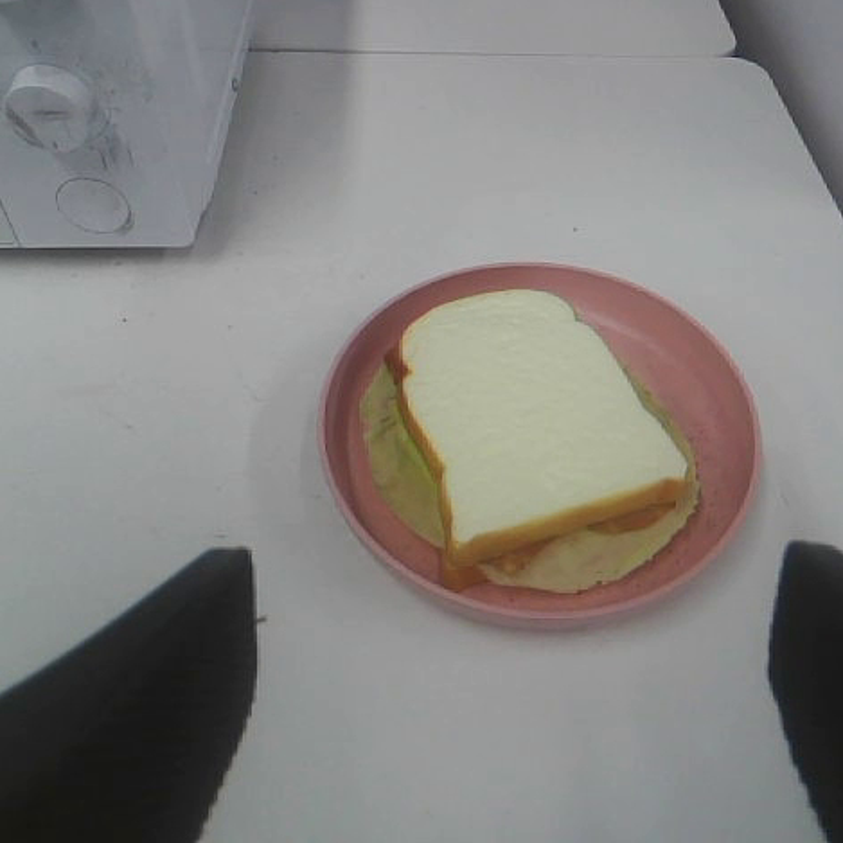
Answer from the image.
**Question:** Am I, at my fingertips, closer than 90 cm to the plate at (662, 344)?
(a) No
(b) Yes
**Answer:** (b)

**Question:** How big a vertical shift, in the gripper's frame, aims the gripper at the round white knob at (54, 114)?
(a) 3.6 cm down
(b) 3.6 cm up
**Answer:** (b)

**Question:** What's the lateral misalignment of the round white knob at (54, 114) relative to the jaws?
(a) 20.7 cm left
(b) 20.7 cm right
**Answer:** (a)

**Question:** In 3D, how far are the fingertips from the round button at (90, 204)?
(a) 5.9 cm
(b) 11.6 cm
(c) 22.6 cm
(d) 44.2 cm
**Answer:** (d)

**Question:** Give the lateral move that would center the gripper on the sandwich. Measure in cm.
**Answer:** 0.8 cm right

